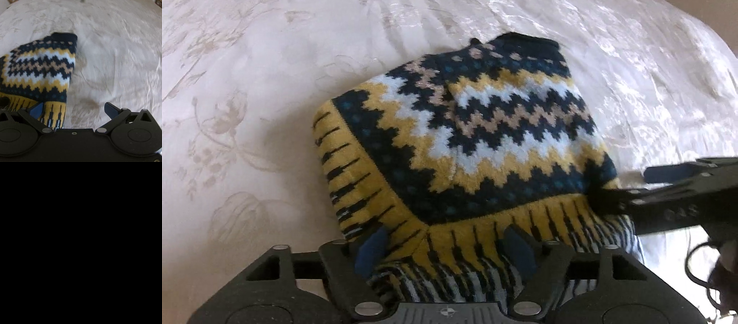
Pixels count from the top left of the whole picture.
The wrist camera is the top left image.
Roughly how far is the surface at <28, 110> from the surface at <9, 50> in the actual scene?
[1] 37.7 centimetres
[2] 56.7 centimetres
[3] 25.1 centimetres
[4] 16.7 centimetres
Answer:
3
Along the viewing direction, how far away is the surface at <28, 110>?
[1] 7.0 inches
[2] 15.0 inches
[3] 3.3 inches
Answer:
3
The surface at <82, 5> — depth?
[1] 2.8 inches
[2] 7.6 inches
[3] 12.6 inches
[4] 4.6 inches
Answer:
3
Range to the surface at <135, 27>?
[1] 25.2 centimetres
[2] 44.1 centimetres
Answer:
1
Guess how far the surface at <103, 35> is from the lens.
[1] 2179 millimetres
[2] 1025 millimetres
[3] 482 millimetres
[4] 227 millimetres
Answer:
4
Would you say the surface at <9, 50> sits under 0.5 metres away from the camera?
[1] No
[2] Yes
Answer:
2
